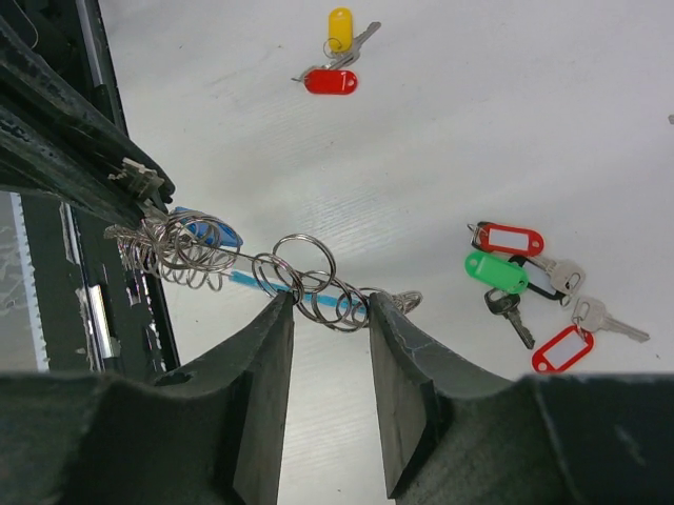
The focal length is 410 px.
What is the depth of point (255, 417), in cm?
7.4
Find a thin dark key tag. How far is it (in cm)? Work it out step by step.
Position in the image: (539, 279)
Opposite edges: (517, 256), (554, 300)
Size in the image = √((554 − 517)² + (300 − 256)²) = 57 px
Actual size ≈ 4.3 cm
Depth = focal length × actual size ÷ size in the image = 410 × 4.3 ÷ 57 = 30.9 cm
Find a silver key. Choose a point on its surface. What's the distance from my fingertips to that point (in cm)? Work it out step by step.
Where the fingertips would meet: pixel (331, 300), depth ≈ 14.9 cm
Silver key: pixel (567, 276), depth ≈ 31.0 cm
Forward = object depth − fingertip depth = 31.0 − 14.9 = 16.1 cm
Right of the fingertips ≈ 17.7 cm
Down from the fingertips ≈ 0.0 cm
Straight-line distance = √(forward² + right² + down²) = √(16.1² + 17.7² + 0.0²) = 23.9 cm
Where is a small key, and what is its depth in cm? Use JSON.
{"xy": [591, 316], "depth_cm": 30.4}
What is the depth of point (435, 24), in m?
0.369
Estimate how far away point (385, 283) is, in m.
0.339
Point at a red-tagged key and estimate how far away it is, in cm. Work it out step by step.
Position in the image: (570, 346)
Opposite edges: (553, 339), (572, 364)
Size in the image = √((572 − 553)² + (364 − 339)²) = 31 px
Actual size ≈ 2.2 cm
Depth = focal length × actual size ÷ size in the image = 410 × 2.2 ÷ 31 = 29.1 cm
